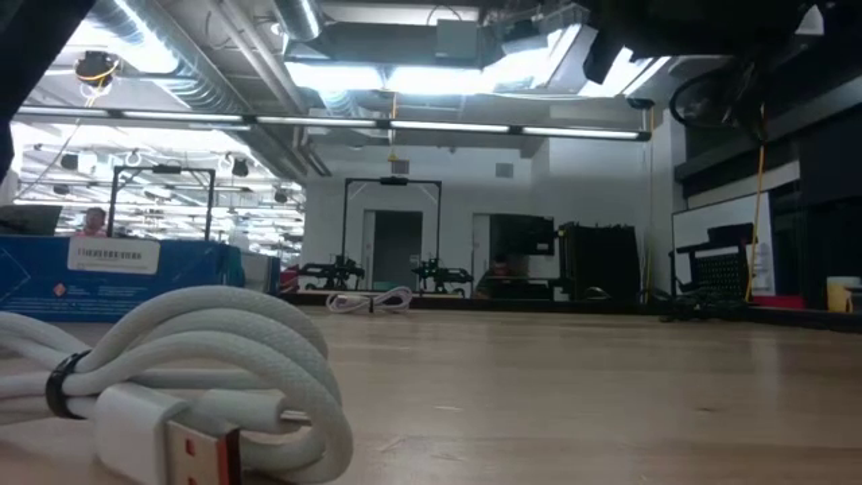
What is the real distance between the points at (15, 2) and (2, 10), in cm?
1.4
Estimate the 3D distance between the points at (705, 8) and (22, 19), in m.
0.48
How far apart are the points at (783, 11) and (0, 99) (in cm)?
56.2
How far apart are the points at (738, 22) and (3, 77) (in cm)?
53.0
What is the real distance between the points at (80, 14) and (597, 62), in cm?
42.5
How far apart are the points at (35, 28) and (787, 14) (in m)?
0.53
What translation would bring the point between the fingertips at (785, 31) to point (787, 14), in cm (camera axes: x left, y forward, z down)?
1.0, -1.3, -0.3
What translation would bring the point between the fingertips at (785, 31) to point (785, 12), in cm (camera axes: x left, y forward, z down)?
1.0, -1.3, -0.4
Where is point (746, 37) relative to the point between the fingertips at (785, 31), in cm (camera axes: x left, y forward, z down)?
1.5, 1.0, -0.2
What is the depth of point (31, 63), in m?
0.37
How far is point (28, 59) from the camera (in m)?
0.36
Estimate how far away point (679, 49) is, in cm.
27.5
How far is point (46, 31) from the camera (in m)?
0.36
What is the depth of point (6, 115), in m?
0.38
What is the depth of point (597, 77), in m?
0.34
